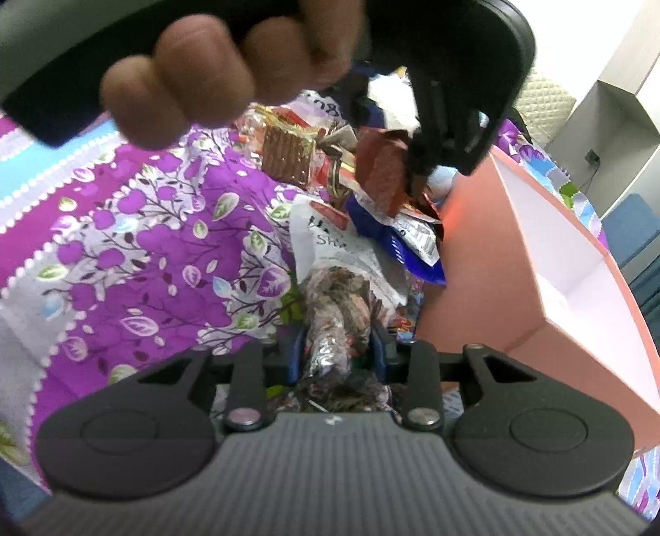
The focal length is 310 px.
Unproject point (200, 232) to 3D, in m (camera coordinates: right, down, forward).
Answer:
(-0.101, -0.017, 0.214)

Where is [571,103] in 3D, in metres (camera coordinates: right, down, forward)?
(1.539, -0.986, 1.356)

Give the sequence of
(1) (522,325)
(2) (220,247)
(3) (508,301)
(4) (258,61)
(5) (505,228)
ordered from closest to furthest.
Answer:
(4) (258,61) < (1) (522,325) < (3) (508,301) < (5) (505,228) < (2) (220,247)

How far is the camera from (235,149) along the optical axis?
27.4cm

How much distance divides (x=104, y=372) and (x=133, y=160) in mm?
190

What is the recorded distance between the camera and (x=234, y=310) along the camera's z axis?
184 millimetres

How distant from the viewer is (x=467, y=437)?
0.05 meters

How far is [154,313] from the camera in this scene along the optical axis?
0.514 ft

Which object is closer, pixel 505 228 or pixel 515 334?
pixel 515 334

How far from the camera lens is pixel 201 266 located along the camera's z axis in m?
0.20

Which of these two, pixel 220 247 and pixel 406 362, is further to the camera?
pixel 220 247

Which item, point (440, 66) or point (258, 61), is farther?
point (440, 66)

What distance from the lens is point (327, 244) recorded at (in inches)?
6.57

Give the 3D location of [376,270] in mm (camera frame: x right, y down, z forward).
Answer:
(25, 9, 183)

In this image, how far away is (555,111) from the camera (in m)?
1.43

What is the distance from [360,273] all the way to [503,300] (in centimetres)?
7.8

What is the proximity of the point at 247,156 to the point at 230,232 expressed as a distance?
0.11m

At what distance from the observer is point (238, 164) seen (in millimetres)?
259

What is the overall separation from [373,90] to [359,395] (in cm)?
34.6

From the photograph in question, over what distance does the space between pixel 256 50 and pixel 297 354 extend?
0.295 ft

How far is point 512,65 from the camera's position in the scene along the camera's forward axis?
7.5 centimetres

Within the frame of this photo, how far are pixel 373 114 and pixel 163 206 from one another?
0.17m

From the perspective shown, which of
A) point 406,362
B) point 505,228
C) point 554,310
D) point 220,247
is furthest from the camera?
point 554,310
